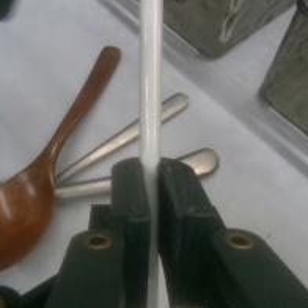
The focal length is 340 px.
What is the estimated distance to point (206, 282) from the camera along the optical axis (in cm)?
7.0

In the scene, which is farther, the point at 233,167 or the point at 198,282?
the point at 233,167

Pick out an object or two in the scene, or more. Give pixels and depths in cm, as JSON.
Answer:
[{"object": "white chopstick", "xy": [148, 68], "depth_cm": 8.8}, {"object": "wooden spoon", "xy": [30, 186], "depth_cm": 19.1}]

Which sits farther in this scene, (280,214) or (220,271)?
(280,214)

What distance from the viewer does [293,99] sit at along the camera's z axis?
223 millimetres

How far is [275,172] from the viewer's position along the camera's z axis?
0.733 ft

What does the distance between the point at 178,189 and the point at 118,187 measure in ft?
0.045

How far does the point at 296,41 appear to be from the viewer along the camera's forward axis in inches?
7.64

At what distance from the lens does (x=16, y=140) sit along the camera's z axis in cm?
22.8

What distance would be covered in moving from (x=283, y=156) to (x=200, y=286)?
17.5 cm

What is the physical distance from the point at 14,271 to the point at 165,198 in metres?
0.152

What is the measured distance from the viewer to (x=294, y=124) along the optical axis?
0.236 m

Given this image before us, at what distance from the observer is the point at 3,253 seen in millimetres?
169

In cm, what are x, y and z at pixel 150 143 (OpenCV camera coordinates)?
(-0.1, -0.3, 8.7)

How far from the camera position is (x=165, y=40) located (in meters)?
0.271

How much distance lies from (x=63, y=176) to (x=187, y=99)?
0.332 feet

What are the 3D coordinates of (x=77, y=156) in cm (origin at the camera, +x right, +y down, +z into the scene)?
(-5.1, 0.2, 22.4)

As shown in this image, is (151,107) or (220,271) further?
(151,107)
